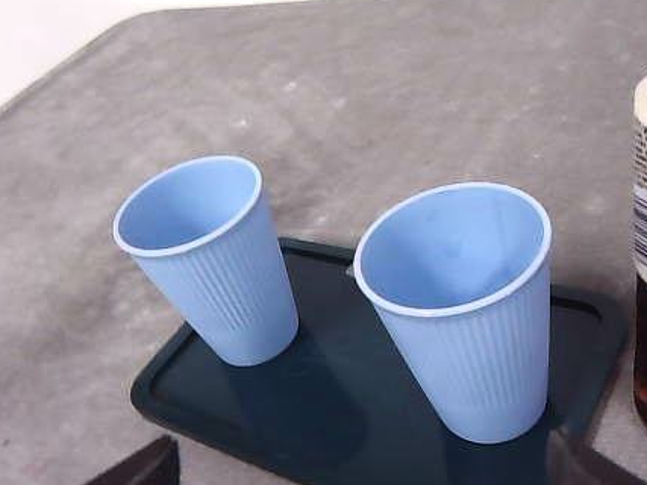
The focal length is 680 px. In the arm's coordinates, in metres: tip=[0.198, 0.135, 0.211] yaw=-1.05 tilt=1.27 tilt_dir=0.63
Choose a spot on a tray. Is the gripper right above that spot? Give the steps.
Tray: pixel (321, 432)
Where the gripper would land: below the picture
Gap right in the picture ≈ -0.081 m
Gap up in the picture ≈ 0.157 m
Picture right, in the arm's axes = (cos(yaw), sin(yaw)) = (cos(-1.05), sin(-1.05)) = (0.498, -0.867)
Picture up, in the arm's axes = (-sin(yaw), cos(yaw)) = (0.867, 0.498)
Move = gap right × picture right + gap up × picture up = -0.081 × (0.498, -0.867) + 0.157 × (0.867, 0.498) = (0.096, 0.148) m
Target = tip + move = (0.198, 0.135) + (0.096, 0.148) = (0.294, 0.283) m
Distance to move = √(0.096² + 0.148²) = 0.176 m
Lined up (within 0.02 m)? 0.176 ≥ 0.02, so no
